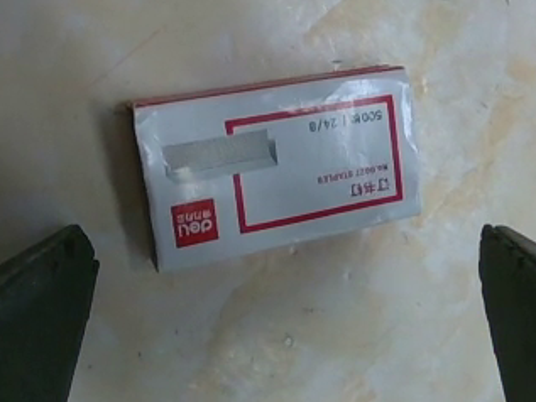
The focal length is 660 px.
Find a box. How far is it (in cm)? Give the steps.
Location: (264, 166)
Endpoints: (147, 186), (416, 147)
Apparent size = √((416 − 147)² + (186 − 147)²) = 272 px
Actual size ≈ 6.7 cm
Depth = focal length × actual size / apparent size = 660 × 6.7 / 272 = 16.3 cm
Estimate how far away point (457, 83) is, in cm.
18.3
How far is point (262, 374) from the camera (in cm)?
17.1
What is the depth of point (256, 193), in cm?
15.4
